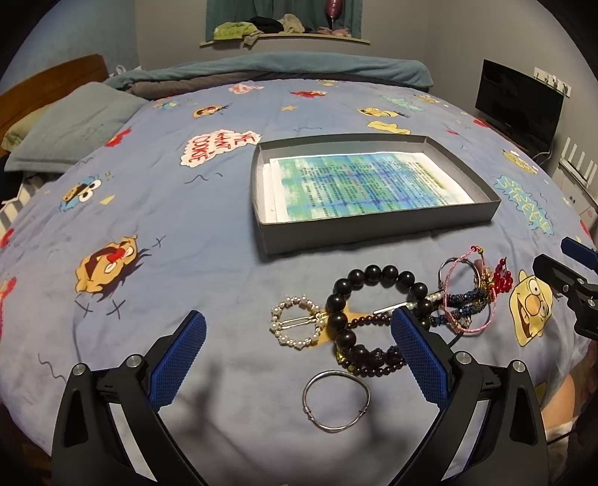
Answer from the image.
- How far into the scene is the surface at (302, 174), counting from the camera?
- Its depth is about 30.1 cm.
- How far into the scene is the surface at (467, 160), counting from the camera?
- Its depth is about 35.2 cm.
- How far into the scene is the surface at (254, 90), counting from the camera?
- Its depth is about 72.2 cm.
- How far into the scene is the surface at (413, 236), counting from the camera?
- Its depth is about 21.3 cm.
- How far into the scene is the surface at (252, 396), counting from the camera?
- Its depth is about 13.0 cm.
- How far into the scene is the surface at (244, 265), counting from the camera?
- Its depth is about 20.1 cm.
